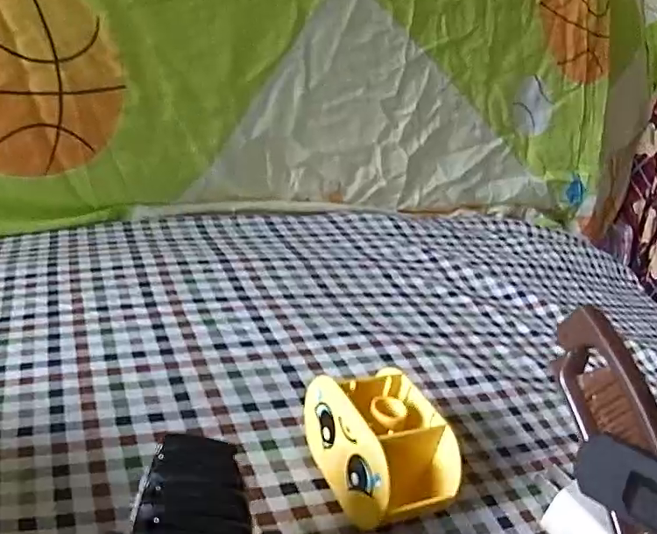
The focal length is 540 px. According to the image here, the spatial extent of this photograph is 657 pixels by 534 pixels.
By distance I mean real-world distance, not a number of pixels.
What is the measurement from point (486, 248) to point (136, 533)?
0.431 metres

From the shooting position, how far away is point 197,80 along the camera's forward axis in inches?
14.29

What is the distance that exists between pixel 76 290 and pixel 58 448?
0.135 metres

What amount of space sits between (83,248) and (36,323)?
0.340 ft

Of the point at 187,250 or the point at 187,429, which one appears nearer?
the point at 187,429

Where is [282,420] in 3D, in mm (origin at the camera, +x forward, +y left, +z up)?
(222, 19, -66)

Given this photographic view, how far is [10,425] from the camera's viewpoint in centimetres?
18.3

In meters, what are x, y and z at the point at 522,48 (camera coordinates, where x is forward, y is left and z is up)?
(0.501, -0.209, 0.234)

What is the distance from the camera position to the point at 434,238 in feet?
1.549

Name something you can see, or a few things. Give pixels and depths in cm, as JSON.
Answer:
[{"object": "black ribbed hair clip", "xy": [194, 516], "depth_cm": 10.4}, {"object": "basketball-print quilt", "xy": [6, 69], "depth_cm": 28.6}]

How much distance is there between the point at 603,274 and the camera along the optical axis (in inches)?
20.39

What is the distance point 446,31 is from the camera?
45.0cm

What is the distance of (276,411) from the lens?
227mm

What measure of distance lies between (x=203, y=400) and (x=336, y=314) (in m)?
0.115

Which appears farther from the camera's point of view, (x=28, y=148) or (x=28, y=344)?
(x=28, y=148)

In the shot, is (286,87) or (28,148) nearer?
(28,148)

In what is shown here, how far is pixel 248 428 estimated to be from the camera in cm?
21.4

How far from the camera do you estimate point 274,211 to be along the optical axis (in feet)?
1.502
